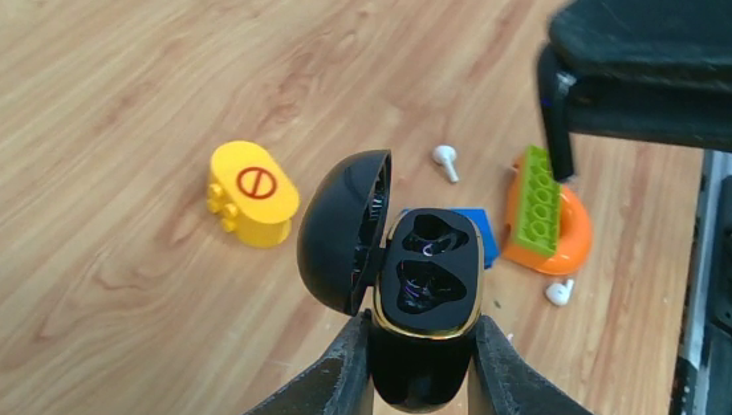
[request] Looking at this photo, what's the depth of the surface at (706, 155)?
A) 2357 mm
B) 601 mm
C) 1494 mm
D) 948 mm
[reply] B
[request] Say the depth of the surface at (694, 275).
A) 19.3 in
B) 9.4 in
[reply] A
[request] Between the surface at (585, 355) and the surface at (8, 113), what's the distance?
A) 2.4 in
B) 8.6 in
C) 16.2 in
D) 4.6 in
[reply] C
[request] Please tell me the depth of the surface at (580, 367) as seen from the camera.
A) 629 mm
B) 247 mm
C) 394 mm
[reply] C
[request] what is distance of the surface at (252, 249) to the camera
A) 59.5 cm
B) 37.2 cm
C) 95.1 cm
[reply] B
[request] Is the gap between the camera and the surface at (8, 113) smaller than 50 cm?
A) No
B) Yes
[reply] B
